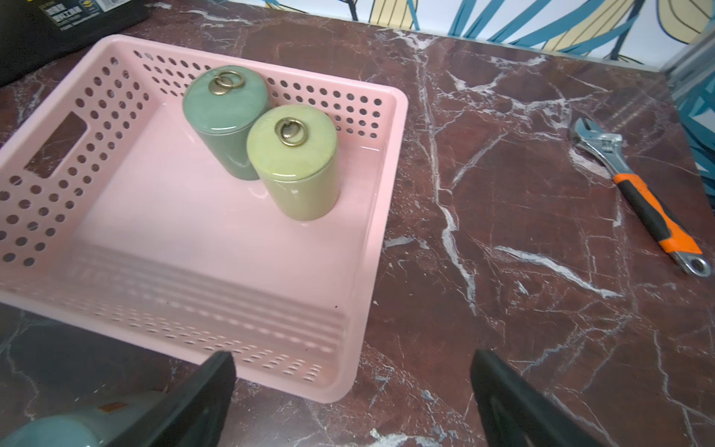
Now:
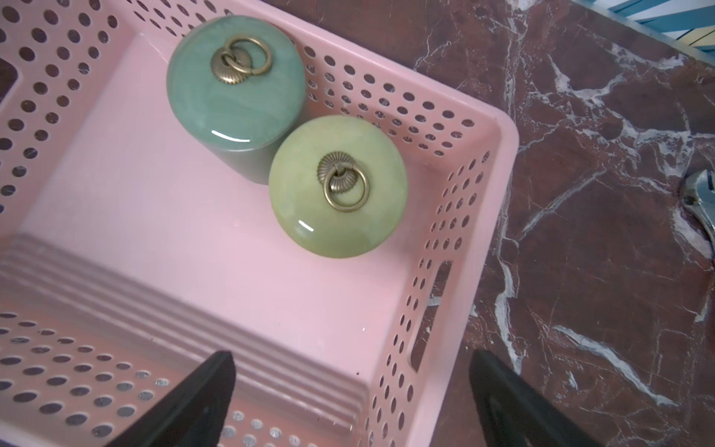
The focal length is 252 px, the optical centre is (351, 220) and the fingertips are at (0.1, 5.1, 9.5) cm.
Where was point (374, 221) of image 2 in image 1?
[313, 152]
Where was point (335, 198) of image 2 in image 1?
[287, 140]
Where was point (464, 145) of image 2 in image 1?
[384, 121]
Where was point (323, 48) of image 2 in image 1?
[278, 76]
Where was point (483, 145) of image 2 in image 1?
[392, 114]
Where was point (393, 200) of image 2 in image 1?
[325, 140]
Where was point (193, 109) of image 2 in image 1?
[199, 116]
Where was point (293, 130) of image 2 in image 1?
[260, 116]
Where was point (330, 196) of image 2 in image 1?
[283, 140]
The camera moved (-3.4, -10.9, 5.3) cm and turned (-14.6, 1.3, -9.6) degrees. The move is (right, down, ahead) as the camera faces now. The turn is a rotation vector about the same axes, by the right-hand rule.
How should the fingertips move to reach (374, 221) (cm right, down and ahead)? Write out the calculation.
In image 1: (313, 152)
Lens distortion: small
With the camera's turn undone = (313, 152) rotated by (14.6, -1.3, 9.6) degrees = (322, 69)
Parallax in y = 69 - 221 = -152 px
Pixels from centre = 69 - 220 = -151 px
Depth = (focal length * move down - pixels from centre * move ahead) / parallax = (252 * (-10.9) - (-151) * 5.3) / (-152) = (-2746.8 - (-800.3)) / (-152) = -1946.5 / (-152) = 12.8 cm
Right of the camera = (x - centre x) * depth / focal length = (374 - 351) * 12.8 / 252 = 1.2 cm
Down from the camera = (y - centre y) * depth / focal length = (221 - 220) * 12.8 / 252 = 0.1 cm
From the fingertips = (right, down, depth) - fingertips = (1.2, 0.1, 12.8) - (0.1, 5.1, 9.5) = (1.1, -5.0, 3.3) cm
Between the fingers? no
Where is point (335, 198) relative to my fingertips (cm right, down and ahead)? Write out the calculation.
In image 1: (287, 140)
Lens distortion: small
With the camera's turn undone = (287, 140) rotated by (14.6, -1.3, 9.6) degrees = (294, 49)
Parallax in y = 49 - 198 = -149 px
Pixels from centre = 49 - 220 = -171 px
Depth = (focal length * move down - pixels from centre * move ahead) / parallax = (252 * (-10.9) - (-171) * 5.3) / (-149) = (-2746.8 - (-906.3)) / (-149) = -1840.5 / (-149) = 12.4 cm
Right of the camera = (x - centre x) * depth / focal length = (335 - 351) * 12.4 / 252 = -0.8 cm
Down from the camera = (y - centre y) * depth / focal length = (198 - 220) * 12.4 / 252 = -1.1 cm
From the fingertips = (right, down, depth) - fingertips = (-0.8, -1.1, 12.4) - (0.1, 5.1, 9.5) = (-0.9, -6.2, 2.9) cm
Between the fingers? no
